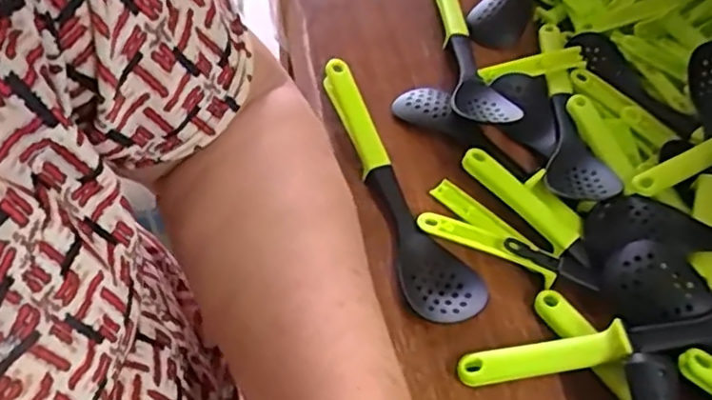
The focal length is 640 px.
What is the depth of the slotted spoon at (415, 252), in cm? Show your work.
Edges: (324, 68), (478, 314)
Actual size across the line of sight ~ 16.1 cm
Size in pixels = sqrt((478 - 324)**2 + (314 - 68)**2) = 290 px
Distance from the camera = focal length * actual size / size in pixels = 640 * 16.1 / 290 = 35.5 cm
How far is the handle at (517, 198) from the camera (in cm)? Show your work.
Edges: (473, 148), (573, 241)
Actual size across the line of sight ~ 7.7 cm
Size in pixels = sqrt((573 - 473)**2 + (241 - 148)**2) = 137 px
Distance from the camera = focal length * actual size / size in pixels = 640 * 7.7 / 137 = 36.0 cm
